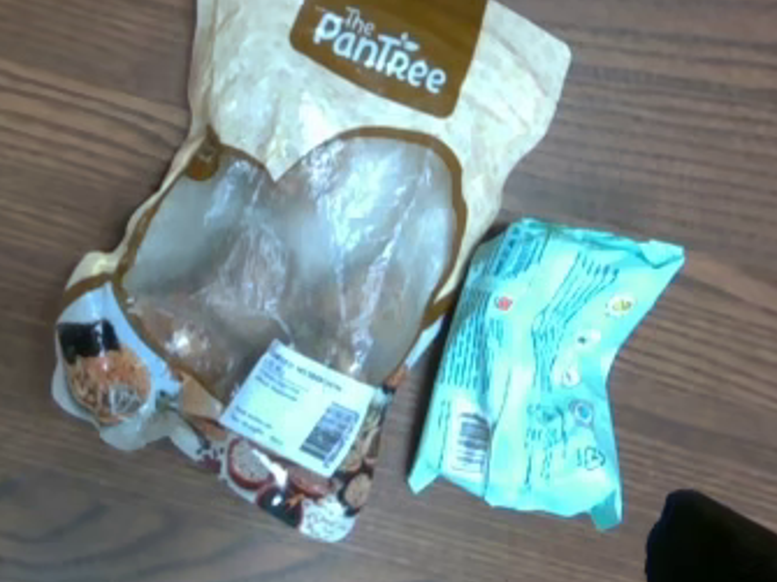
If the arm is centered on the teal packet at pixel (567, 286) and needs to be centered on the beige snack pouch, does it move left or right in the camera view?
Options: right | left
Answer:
left
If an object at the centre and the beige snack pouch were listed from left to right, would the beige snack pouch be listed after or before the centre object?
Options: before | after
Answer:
before
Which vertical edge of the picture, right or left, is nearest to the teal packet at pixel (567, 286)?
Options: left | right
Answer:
right
